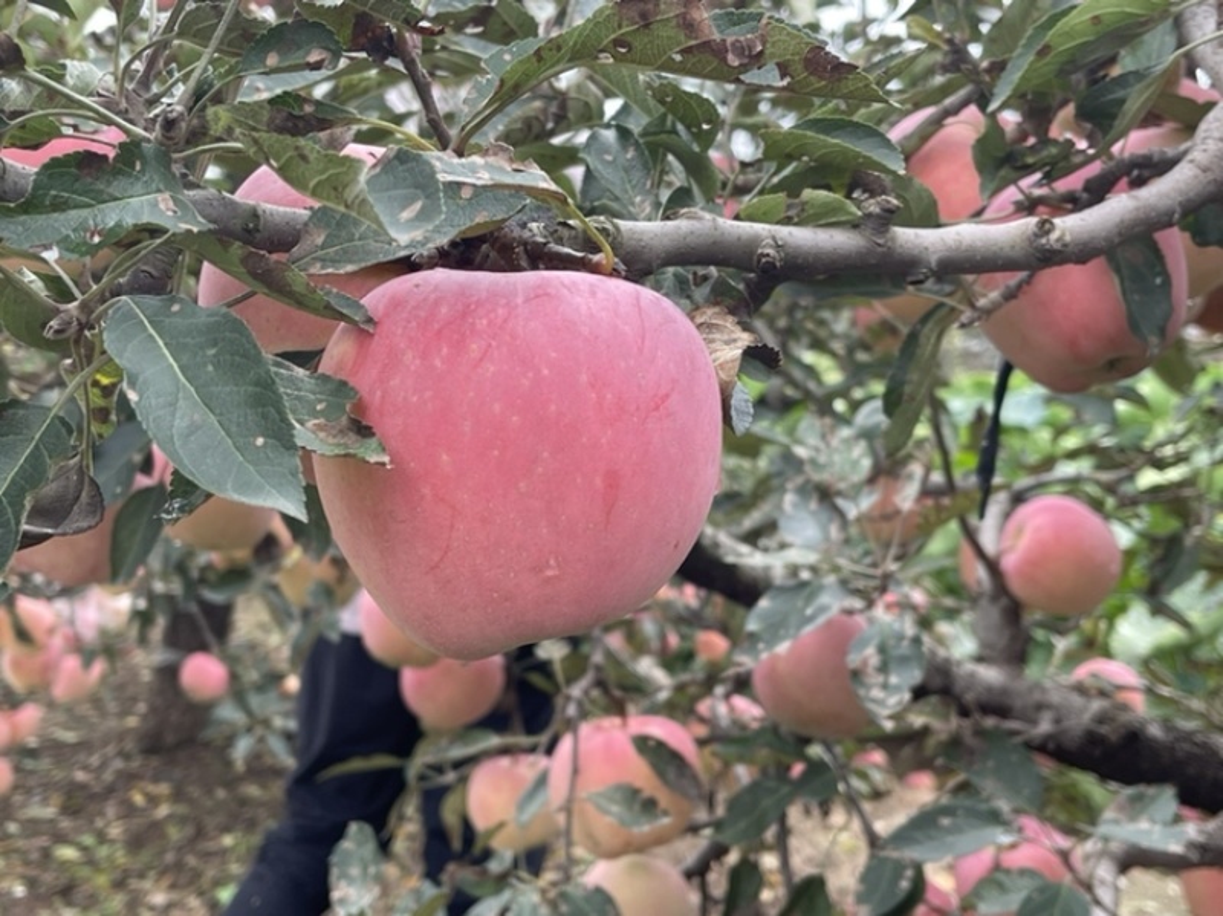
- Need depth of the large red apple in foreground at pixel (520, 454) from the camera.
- 35.6 cm
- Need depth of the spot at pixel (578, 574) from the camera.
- 36.6 cm
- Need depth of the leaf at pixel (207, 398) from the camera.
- 32.9 cm
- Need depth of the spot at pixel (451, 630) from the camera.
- 37.5 cm
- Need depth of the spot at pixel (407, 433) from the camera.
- 35.8 cm
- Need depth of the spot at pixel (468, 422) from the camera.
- 35.5 cm
